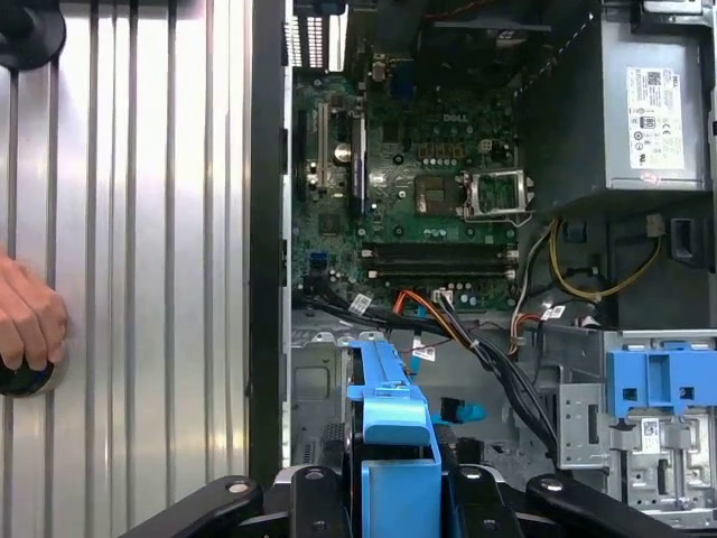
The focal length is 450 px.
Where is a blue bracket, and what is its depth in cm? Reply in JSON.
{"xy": [670, 378], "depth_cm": 30.9}
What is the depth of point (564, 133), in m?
0.386
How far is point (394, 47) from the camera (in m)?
0.405
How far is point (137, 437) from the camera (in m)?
0.450
